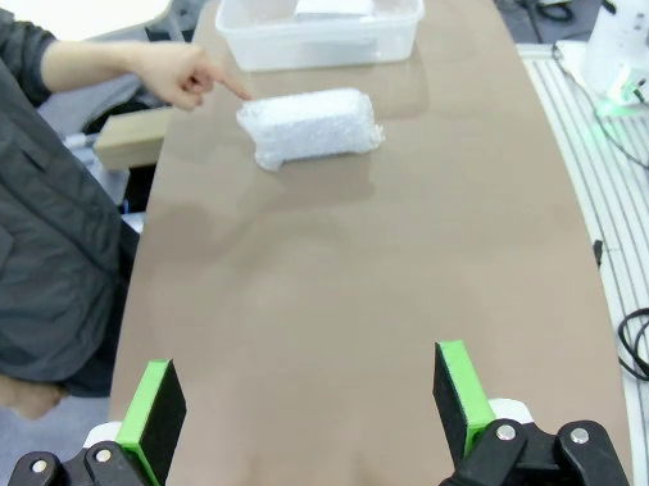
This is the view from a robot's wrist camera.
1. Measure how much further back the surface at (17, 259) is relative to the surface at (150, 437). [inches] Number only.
15
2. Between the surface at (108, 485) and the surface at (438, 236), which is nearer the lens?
surface at (108, 485)
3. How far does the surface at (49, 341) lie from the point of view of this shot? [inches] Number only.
22
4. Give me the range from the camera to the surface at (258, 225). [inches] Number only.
23
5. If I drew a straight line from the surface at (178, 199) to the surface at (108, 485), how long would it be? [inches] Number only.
23
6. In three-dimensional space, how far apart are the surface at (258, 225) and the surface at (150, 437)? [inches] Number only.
19
